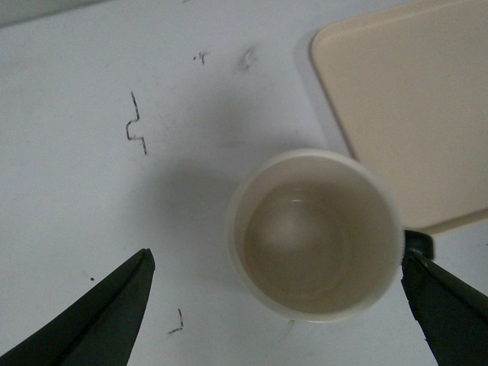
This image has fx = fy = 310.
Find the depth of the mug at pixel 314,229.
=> 24.7 cm.
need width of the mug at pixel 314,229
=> Best guess: 9.5 cm.
